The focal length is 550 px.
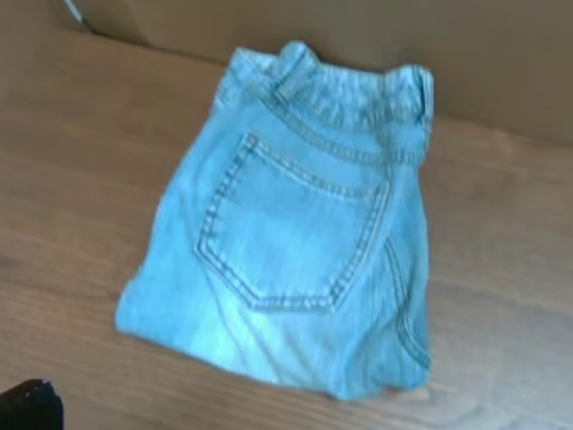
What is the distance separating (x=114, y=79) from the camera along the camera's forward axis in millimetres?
583

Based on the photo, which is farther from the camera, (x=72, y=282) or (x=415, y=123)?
(x=72, y=282)

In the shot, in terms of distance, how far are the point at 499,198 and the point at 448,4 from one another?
17.9cm

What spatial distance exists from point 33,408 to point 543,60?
1.384 feet

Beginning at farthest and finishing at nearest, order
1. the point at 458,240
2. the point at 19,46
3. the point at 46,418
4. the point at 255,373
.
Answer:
the point at 19,46
the point at 458,240
the point at 255,373
the point at 46,418

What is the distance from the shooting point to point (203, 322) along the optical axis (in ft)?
1.397

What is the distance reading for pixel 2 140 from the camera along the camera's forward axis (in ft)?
1.839

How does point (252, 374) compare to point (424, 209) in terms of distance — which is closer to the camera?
point (252, 374)

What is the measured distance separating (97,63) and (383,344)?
0.423 meters

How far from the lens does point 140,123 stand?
0.554m

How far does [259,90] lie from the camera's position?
456mm

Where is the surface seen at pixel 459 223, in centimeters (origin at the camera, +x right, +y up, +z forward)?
(15.2, -0.8, 47.3)

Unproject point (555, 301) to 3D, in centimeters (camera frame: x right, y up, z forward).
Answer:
(21.9, -7.1, 43.3)

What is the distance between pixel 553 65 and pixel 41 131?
471 mm

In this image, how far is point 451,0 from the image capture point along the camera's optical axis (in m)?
0.387

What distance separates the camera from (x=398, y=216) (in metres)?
0.406

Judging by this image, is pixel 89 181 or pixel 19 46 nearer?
pixel 89 181

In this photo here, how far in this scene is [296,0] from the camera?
1.468 ft

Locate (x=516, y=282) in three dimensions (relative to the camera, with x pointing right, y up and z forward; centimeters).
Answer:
(19.0, -5.6, 44.3)

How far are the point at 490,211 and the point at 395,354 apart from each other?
0.580ft

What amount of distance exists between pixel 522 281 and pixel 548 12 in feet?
0.688

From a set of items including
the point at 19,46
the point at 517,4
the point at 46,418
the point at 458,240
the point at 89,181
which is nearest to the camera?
the point at 46,418

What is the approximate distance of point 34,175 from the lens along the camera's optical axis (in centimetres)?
53.8
